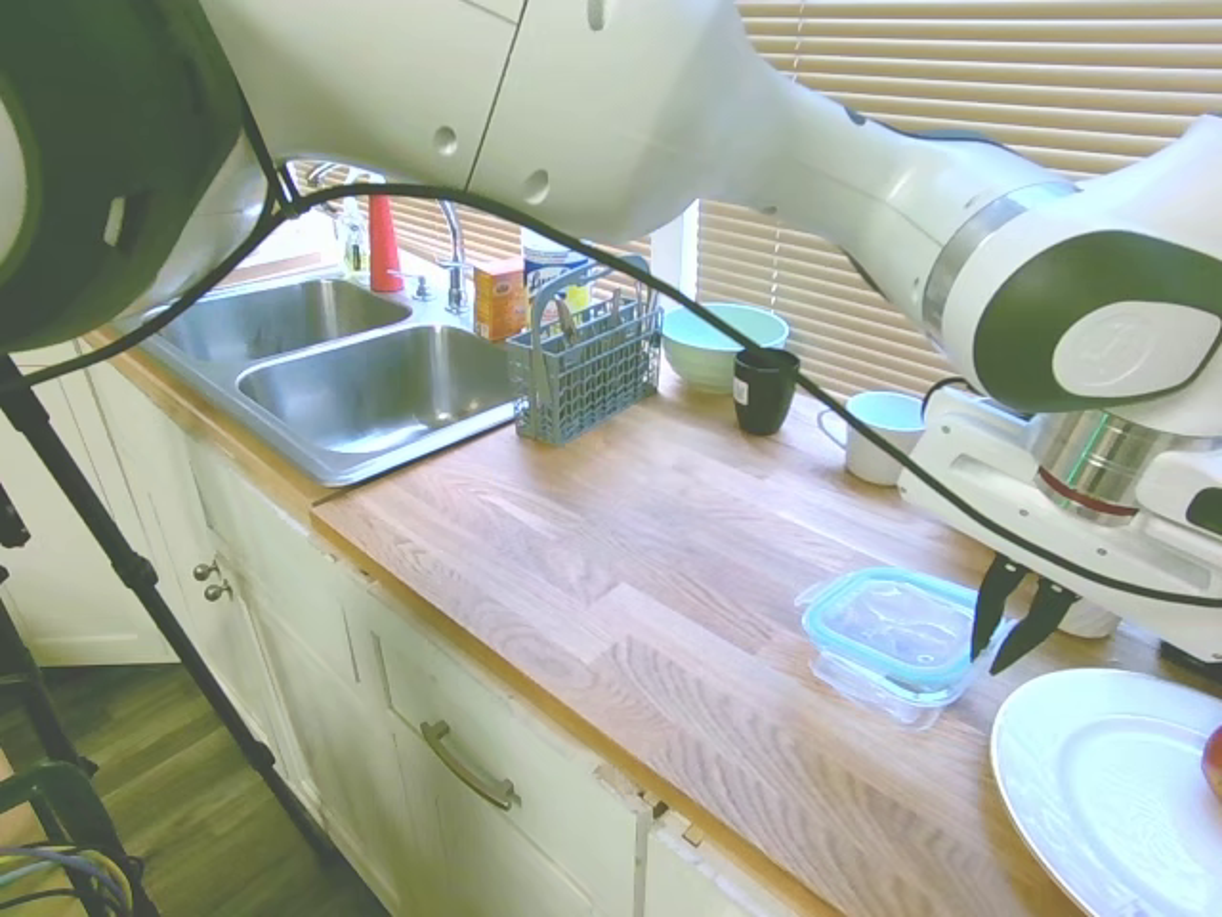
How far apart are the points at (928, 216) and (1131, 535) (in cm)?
21.0
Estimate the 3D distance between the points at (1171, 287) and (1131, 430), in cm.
9.9
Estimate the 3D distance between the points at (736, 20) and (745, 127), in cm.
8.3
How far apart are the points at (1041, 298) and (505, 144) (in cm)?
21.7
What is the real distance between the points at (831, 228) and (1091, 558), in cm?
23.9
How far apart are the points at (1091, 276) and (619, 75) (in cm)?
19.9
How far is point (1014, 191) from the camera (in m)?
0.33
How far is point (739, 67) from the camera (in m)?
0.25
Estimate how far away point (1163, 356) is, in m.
0.30
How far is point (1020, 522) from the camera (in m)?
0.44
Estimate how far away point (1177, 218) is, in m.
0.29
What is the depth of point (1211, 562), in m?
0.38
